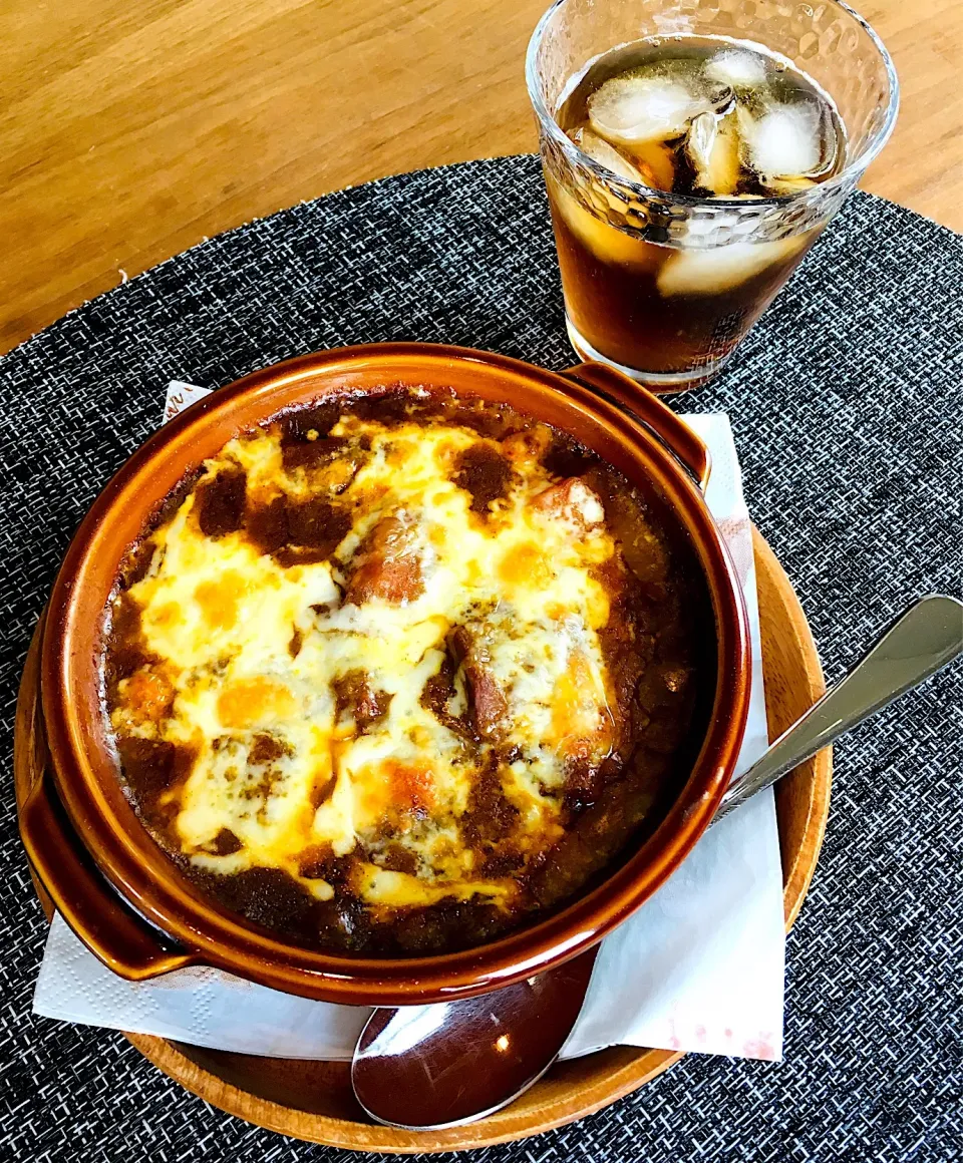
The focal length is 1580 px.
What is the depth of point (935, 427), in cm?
46.7
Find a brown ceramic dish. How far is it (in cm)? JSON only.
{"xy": [85, 763], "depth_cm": 34.6}
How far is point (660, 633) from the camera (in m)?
0.38
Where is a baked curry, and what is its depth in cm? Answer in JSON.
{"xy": [401, 671], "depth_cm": 36.5}
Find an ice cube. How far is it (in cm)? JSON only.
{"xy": [722, 266], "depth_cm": 41.3}
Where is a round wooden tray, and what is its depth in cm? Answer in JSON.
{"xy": [567, 1082], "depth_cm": 35.8}
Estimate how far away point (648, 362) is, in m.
0.46
